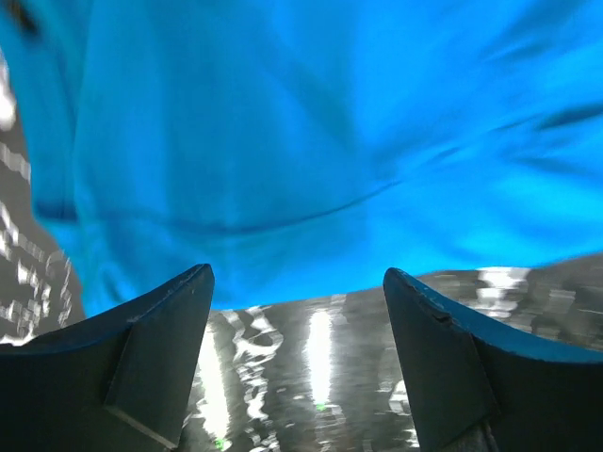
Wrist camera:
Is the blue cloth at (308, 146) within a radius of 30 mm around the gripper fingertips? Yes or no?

no

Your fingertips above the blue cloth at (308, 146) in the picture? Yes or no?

no

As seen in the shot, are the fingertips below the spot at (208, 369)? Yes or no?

no

